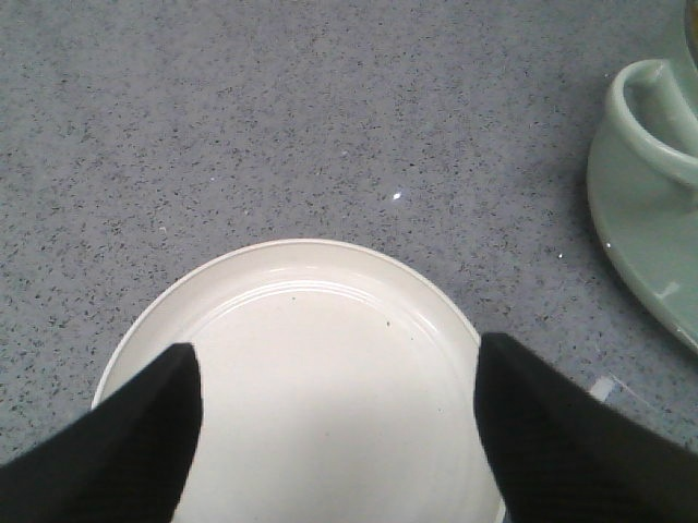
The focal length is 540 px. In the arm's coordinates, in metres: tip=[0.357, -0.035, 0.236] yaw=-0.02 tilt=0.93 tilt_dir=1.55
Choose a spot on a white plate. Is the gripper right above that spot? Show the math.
White plate: at (338, 360)
Going straight down, the gripper lands at: (327, 483)
Error right in the image ≈ 0.006 m
Error up in the image ≈ 0.061 m
Image right, in the arm's axes = (cos(yaw), sin(yaw)) = (cos(-0.02), sin(-0.02)) = (1.000, -0.020)
Image up, in the arm's axes = (-sin(yaw), cos(yaw)) = (0.020, 1.000)
Move = error right × image right + error up × image up = 0.006 × (1.000, -0.020) + 0.061 × (0.020, 1.000) = (0.007, 0.061) m
Goal = tip + move = (0.357, -0.035) + (0.007, 0.061) = (0.364, 0.026) m
Distance to move = √(0.007² + 0.061²) = 0.061 m
Lined up (within 0.02 m)? 0.061 ≥ 0.02, so no
